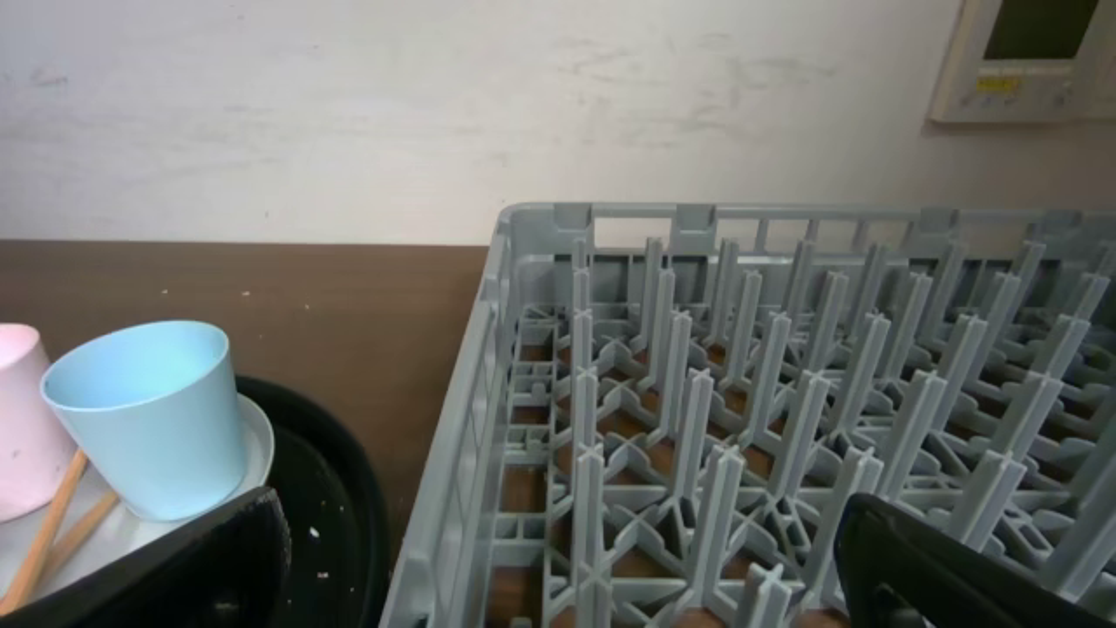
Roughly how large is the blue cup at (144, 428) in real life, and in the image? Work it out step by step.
Actual size ≈ 9.9 cm
Opposite edges: (129, 328), (158, 518)
Apparent size = √((158 - 129)² + (518 - 328)²) = 192 px
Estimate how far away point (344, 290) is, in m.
0.541
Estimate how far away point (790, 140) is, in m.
0.565
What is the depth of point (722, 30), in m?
0.519
